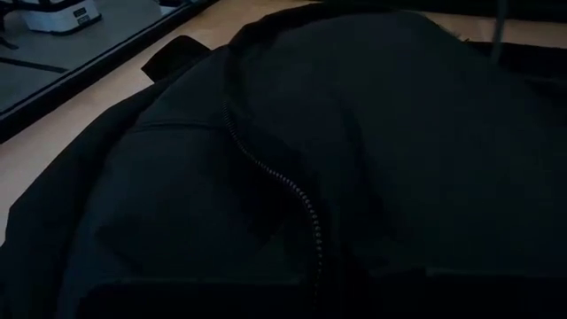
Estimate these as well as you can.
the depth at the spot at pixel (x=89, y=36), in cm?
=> 284.7 centimetres
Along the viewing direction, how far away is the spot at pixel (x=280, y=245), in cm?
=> 6.7 centimetres
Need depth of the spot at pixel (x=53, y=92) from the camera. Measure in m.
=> 0.325 metres
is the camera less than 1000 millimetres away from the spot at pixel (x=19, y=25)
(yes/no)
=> No
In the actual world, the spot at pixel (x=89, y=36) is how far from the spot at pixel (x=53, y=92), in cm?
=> 326.7 centimetres
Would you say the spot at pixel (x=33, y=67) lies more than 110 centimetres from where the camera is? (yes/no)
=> Yes
